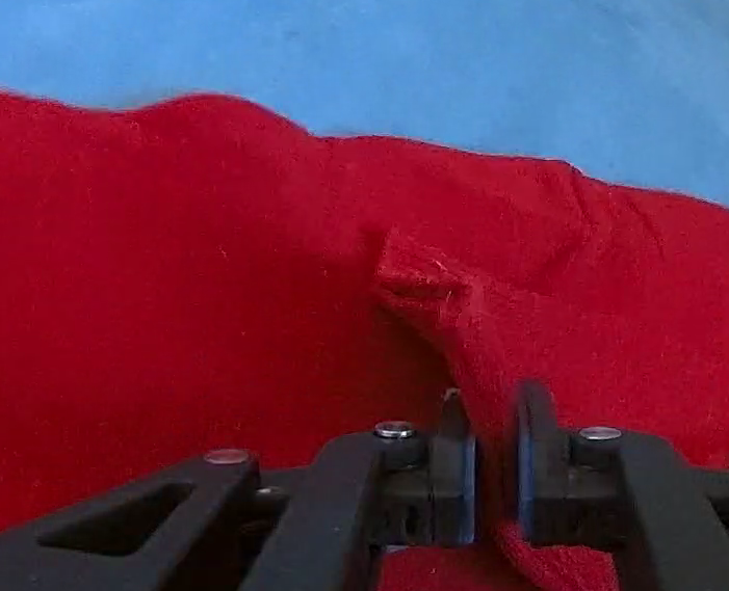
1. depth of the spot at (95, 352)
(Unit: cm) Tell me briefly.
Estimated at 14.8 centimeters.
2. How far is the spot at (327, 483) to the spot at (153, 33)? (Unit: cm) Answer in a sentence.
It's about 17.8 centimeters.
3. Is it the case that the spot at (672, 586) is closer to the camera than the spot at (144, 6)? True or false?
true
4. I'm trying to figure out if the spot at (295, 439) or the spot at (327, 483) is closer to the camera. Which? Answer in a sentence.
That would be the spot at (327, 483).
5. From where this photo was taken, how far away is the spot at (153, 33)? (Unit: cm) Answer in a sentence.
The camera is 22.5 centimeters from the spot at (153, 33).
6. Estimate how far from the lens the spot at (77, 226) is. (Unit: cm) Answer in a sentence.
That's 16.2 centimeters.
